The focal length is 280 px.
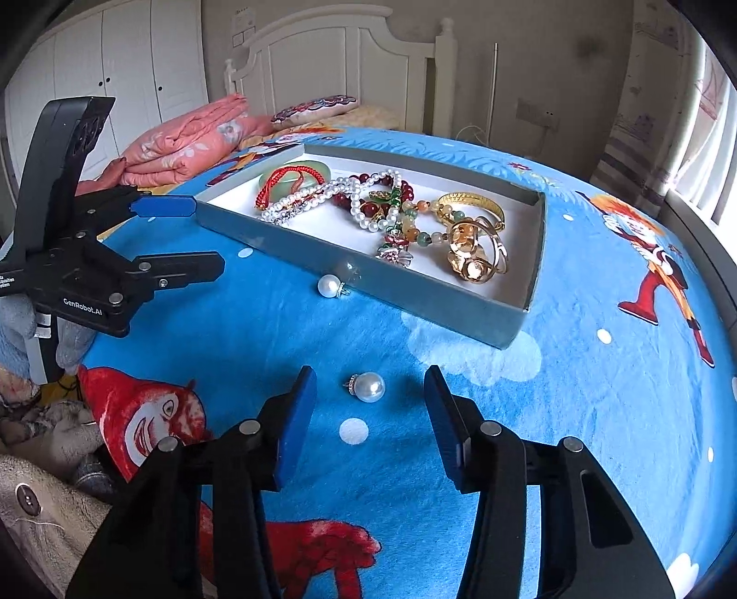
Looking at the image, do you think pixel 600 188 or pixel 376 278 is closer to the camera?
pixel 376 278

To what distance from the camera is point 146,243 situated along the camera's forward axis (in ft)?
0.768

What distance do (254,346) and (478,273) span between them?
141 mm

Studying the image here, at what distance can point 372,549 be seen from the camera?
78 mm

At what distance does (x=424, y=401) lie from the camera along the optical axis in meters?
0.122

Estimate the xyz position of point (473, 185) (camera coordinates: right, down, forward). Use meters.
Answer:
(0.100, -0.116, 0.247)

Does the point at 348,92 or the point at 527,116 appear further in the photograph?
the point at 348,92

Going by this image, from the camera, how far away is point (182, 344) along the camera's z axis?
0.478ft

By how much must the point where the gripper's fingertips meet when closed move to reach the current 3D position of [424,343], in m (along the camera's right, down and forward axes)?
(0.027, -0.016, 0.015)

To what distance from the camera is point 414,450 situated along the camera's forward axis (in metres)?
0.107

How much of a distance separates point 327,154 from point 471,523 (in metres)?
0.367

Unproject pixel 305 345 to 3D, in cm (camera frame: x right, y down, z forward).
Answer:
(-3.4, 2.1, 14.6)

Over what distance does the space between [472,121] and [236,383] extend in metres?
1.197

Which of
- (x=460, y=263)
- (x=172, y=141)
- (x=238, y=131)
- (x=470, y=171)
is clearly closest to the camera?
(x=460, y=263)

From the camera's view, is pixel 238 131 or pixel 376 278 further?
pixel 238 131

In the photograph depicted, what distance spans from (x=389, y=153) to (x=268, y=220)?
150 mm

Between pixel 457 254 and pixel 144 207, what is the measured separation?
0.240 metres

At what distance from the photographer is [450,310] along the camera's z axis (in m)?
0.139

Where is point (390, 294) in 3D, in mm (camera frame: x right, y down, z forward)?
(11, -6, 157)

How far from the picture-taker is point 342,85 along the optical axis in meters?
1.055

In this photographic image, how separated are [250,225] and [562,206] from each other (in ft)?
1.081

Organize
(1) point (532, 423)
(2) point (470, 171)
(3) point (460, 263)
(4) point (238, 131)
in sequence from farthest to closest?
(4) point (238, 131)
(2) point (470, 171)
(3) point (460, 263)
(1) point (532, 423)

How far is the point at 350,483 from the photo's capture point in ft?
0.323

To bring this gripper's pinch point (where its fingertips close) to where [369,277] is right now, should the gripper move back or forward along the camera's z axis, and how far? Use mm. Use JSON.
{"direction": "forward", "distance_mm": 27}

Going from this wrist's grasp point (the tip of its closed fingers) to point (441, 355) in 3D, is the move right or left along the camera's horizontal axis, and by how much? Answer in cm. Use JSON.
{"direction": "right", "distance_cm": 3.5}

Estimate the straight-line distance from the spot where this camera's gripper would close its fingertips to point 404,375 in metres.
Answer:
0.016

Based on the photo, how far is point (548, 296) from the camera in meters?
0.165
